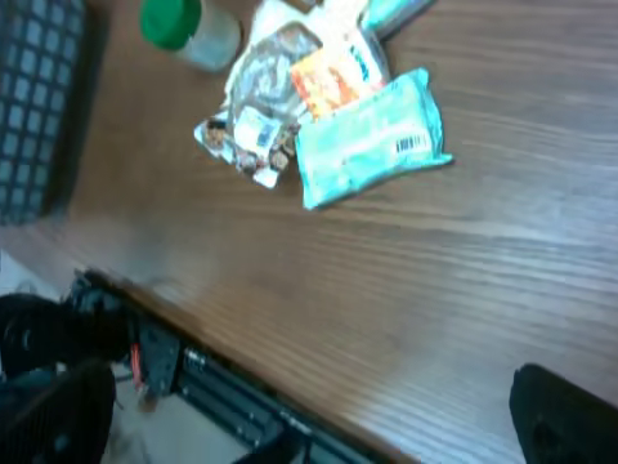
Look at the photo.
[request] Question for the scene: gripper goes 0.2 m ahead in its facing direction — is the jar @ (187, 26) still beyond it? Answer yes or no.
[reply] yes
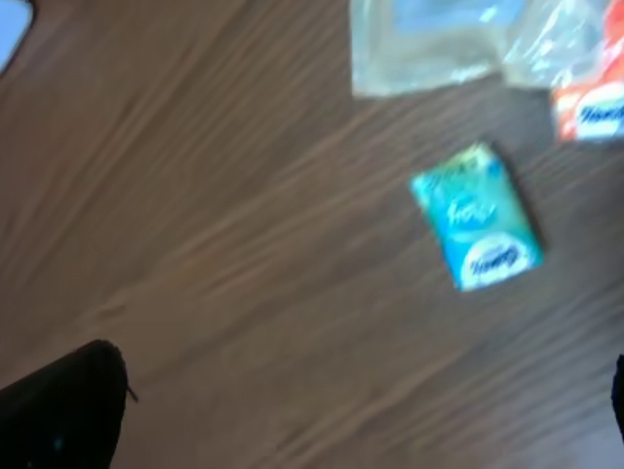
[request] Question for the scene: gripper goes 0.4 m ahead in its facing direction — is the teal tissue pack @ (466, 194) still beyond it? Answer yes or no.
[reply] no
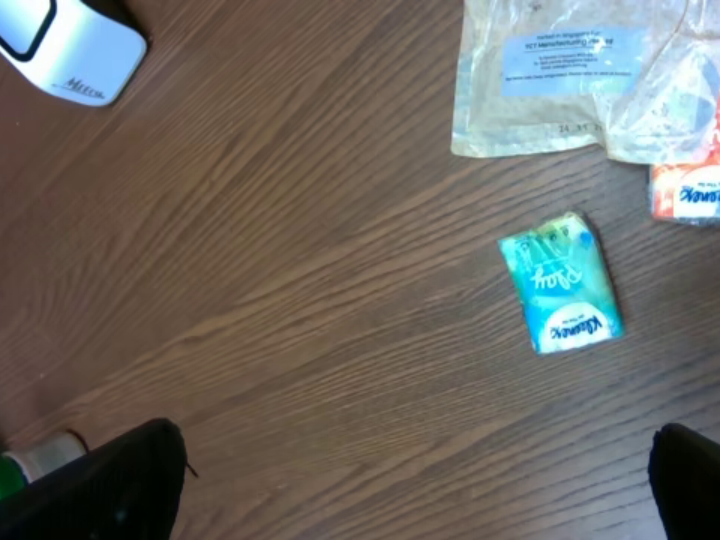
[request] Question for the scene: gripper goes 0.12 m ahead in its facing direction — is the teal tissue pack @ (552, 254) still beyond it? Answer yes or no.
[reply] yes
